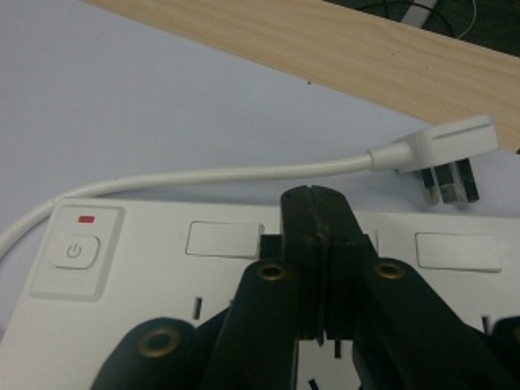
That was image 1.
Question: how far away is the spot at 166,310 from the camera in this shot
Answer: Around 129mm.

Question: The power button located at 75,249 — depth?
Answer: Around 143mm.

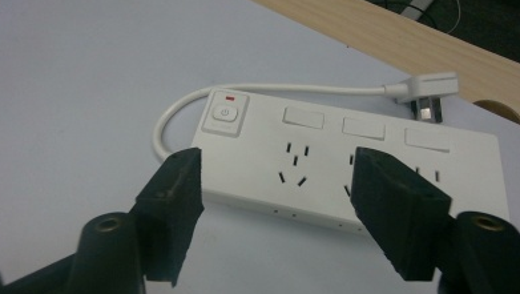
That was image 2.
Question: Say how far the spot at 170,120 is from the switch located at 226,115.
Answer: Around 60mm.

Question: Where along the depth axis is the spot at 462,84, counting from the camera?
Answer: Around 290mm.

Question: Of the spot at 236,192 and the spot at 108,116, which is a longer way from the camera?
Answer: The spot at 108,116.

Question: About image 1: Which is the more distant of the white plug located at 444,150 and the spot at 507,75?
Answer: The spot at 507,75.

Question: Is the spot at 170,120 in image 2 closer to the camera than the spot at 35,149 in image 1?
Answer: No.

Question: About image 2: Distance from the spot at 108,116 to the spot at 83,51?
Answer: Around 93mm.

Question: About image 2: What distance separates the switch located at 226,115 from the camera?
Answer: Around 218mm.

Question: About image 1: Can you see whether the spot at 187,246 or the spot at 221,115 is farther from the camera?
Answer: The spot at 221,115.

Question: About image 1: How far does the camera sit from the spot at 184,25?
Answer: Around 271mm.

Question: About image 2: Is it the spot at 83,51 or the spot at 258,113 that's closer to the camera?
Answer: The spot at 258,113.

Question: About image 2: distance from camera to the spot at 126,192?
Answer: Around 219mm.

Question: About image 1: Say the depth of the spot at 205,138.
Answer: Around 195mm.

